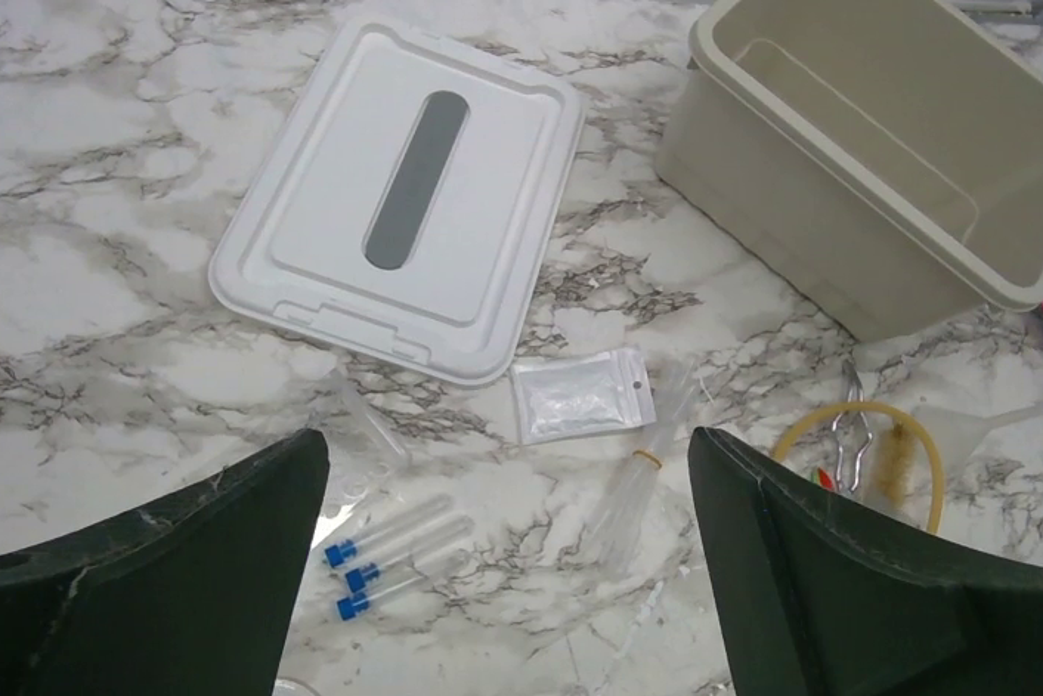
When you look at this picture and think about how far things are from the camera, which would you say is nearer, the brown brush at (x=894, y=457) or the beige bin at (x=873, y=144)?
That's the brown brush.
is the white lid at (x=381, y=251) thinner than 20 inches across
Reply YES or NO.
YES
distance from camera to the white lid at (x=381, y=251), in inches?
18.0 inches from the camera.
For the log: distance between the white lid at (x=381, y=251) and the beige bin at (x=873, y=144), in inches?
About 17.8 inches apart.
